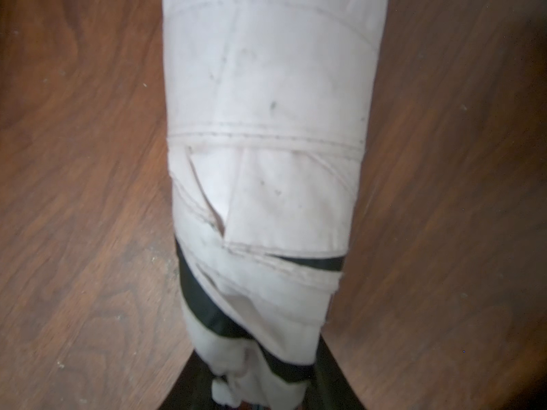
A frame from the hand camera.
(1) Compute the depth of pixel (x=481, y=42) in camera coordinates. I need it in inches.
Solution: About 3.5 inches
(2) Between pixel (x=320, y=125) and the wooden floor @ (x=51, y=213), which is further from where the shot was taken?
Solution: The wooden floor @ (x=51, y=213)
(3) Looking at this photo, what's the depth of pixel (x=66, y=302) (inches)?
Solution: About 4.3 inches
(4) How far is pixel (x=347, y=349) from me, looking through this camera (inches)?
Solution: About 4.2 inches
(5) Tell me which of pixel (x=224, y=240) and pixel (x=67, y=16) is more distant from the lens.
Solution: Pixel (x=67, y=16)
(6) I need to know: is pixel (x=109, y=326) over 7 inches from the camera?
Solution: No
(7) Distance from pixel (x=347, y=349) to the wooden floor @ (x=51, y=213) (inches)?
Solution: About 5.9 inches
